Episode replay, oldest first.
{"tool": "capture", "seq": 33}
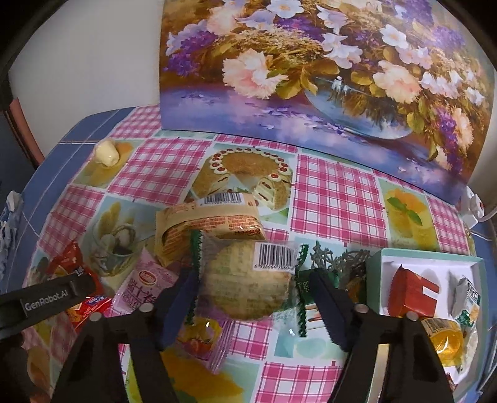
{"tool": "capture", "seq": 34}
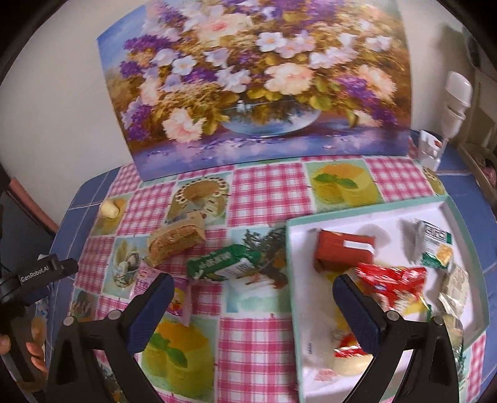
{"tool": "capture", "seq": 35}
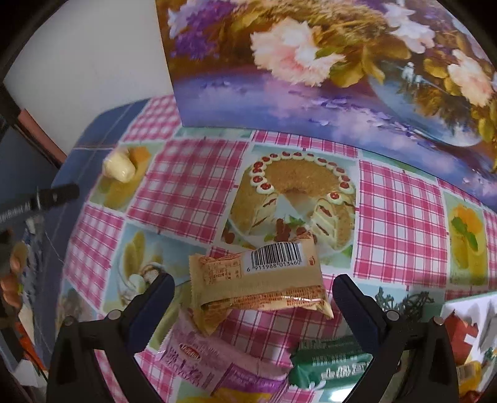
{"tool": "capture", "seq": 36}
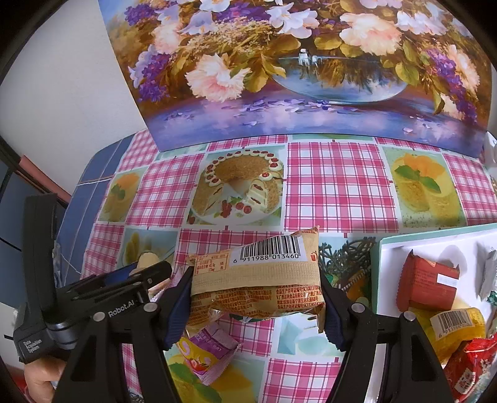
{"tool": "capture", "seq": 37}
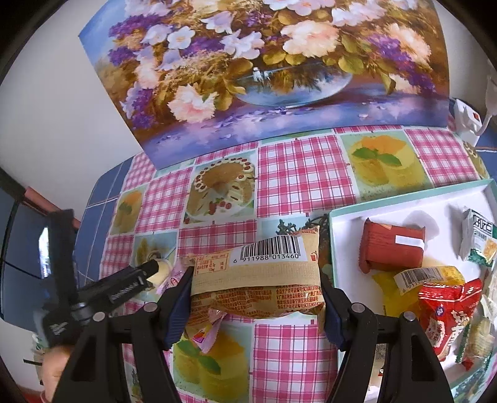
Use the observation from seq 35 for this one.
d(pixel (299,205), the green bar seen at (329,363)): 130 millimeters
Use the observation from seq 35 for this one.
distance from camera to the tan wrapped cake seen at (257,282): 107 millimeters
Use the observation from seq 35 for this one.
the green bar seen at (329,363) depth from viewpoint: 84 millimeters
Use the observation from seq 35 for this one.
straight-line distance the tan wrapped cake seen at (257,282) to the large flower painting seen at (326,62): 192 millimeters
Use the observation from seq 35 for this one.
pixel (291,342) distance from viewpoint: 125 millimeters
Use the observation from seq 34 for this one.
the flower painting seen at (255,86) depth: 252 millimeters
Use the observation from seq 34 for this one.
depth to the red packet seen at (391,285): 106 millimeters
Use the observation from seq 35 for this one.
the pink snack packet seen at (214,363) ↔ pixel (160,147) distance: 258 millimeters
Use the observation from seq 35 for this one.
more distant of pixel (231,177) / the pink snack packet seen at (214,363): Pixel (231,177)
